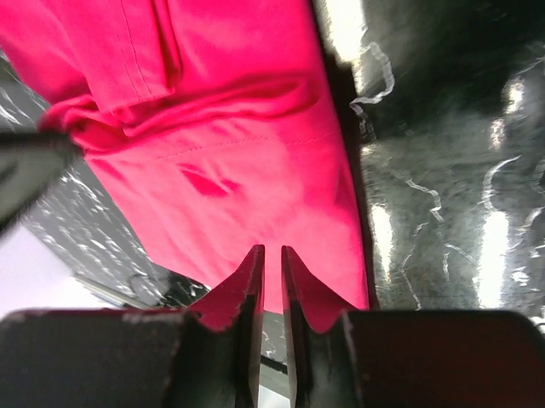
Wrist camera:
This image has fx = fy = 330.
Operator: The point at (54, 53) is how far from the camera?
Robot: approximately 193 mm
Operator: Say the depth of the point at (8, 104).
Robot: approximately 298 mm
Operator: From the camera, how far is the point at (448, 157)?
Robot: approximately 131 mm
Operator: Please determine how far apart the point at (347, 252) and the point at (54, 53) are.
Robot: approximately 205 mm
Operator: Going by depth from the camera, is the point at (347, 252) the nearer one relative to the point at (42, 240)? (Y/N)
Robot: Y
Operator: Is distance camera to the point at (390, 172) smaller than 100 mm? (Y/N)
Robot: N
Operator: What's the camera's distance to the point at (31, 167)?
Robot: approximately 208 mm
